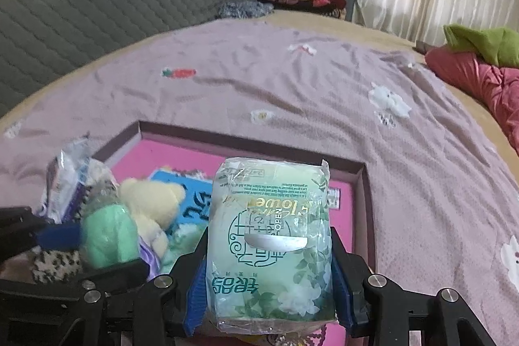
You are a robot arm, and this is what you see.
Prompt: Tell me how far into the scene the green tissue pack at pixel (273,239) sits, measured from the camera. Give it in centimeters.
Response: Close to 9 centimeters.

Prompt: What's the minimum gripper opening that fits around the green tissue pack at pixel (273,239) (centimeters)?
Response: I'd say 5 centimeters.

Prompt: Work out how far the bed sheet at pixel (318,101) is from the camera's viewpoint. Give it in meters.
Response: Somewhere near 0.41 meters.

